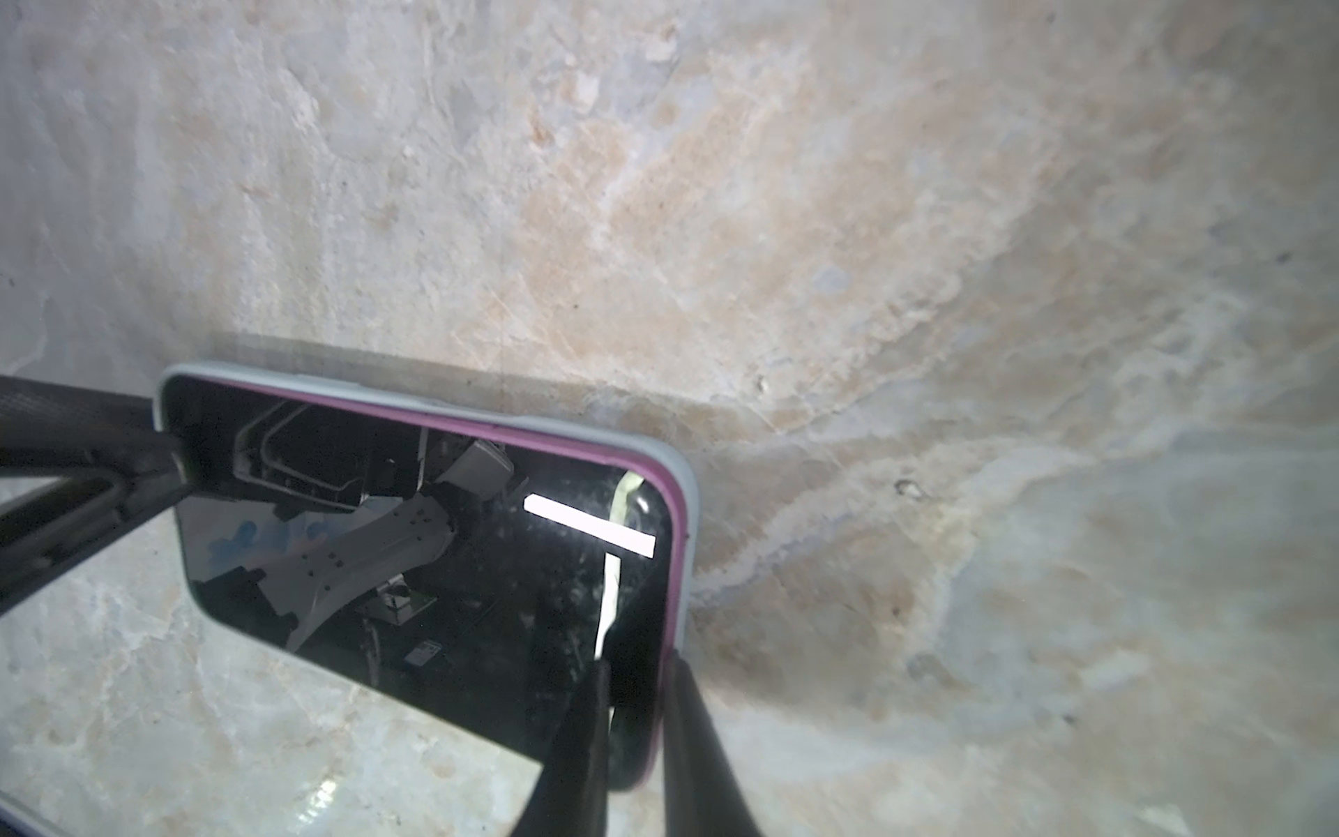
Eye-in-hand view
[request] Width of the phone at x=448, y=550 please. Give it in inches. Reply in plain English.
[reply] Close to 3.0 in.
